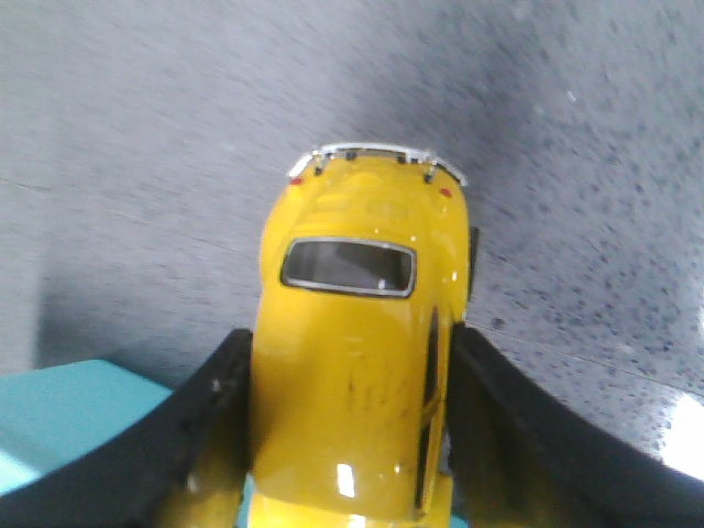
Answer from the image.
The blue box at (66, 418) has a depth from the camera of 9 inches.
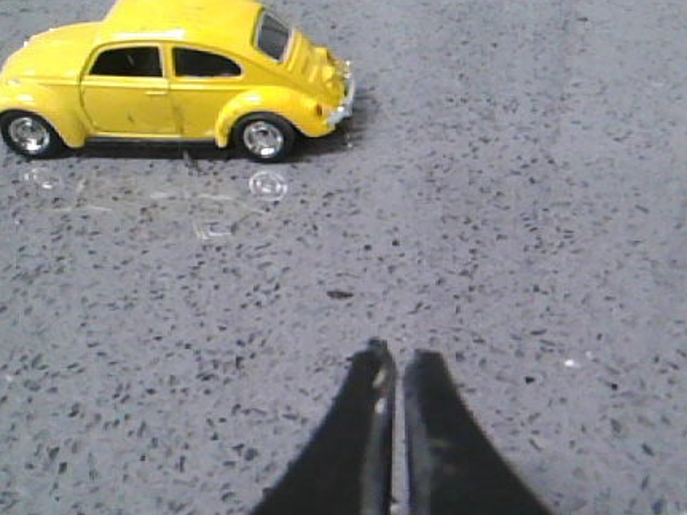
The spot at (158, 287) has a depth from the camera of 8 inches.
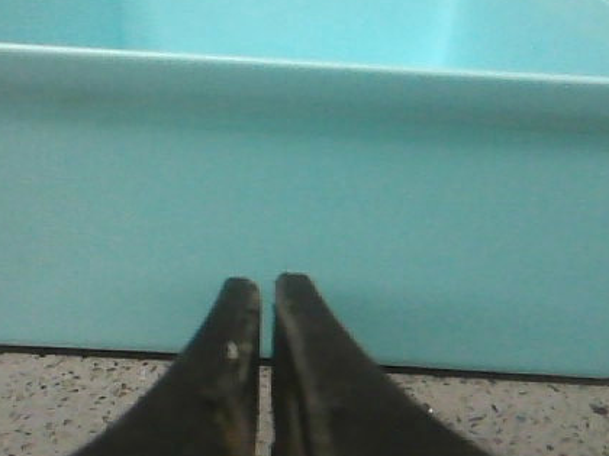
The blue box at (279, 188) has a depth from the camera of 8 inches.
